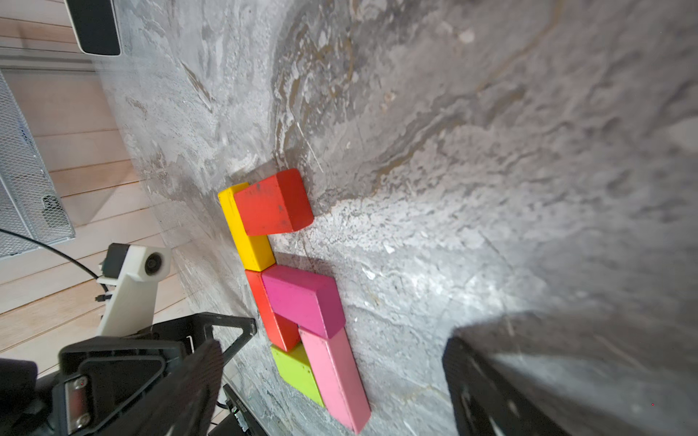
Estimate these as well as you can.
What's the distance between the lime green brick near column 292, row 362 and the rectangular yellow brick near column 258, row 259? Answer in centimetres. Answer in a sentence.
The distance is about 7.9 cm.
I'd like to know the width of the magenta brick near column 301, row 293. Answer in centimetres. Tell me briefly.
Roughly 3.3 cm.
Estimate how far from the lens the magenta brick near column 301, row 293 is. Answer in centimetres. Tell me briefly.
Close to 13.8 cm.
